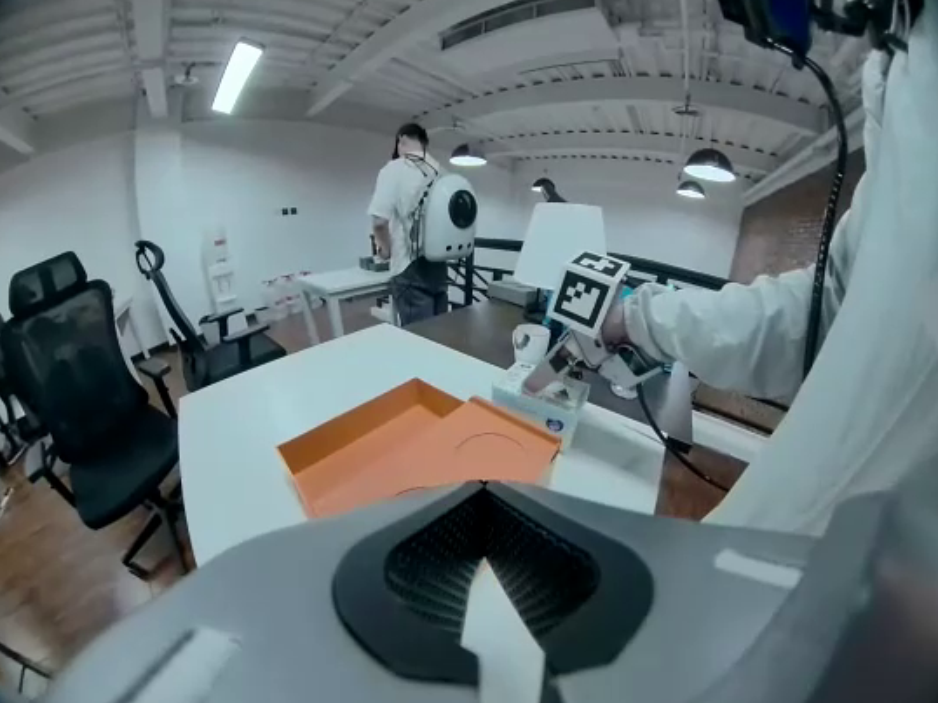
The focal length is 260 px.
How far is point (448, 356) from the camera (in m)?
0.622
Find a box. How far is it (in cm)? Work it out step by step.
Location: (557, 409)
Edges: (493, 385), (580, 418)
Span in pixels = √((580 − 493)² + (418 − 385)²) = 93 px
True span ≈ 13.2 cm
Depth = focal length × true span / span in pixels = 260 × 13.2 / 93 = 36.9 cm
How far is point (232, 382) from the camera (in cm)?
47.3
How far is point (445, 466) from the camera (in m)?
0.264
